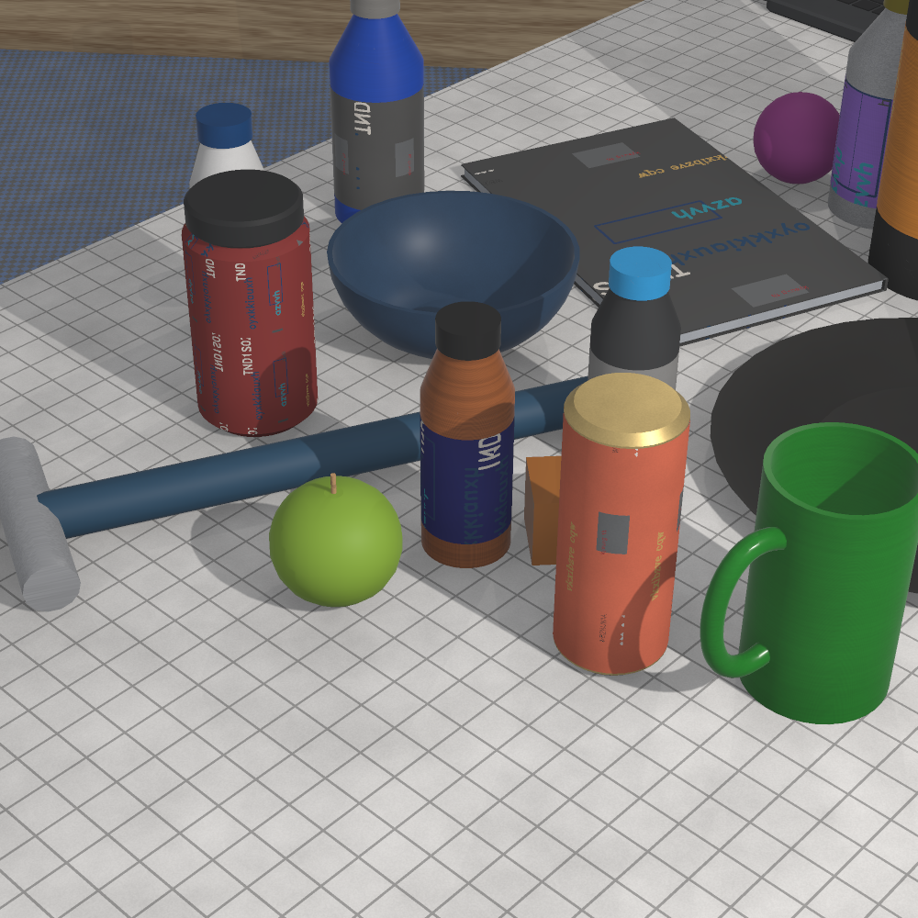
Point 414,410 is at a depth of 98.5 cm.
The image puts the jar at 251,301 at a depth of 90.8 cm.
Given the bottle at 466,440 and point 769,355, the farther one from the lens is point 769,355.
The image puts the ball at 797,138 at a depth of 116.2 cm.
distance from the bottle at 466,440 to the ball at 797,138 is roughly 44.0 cm
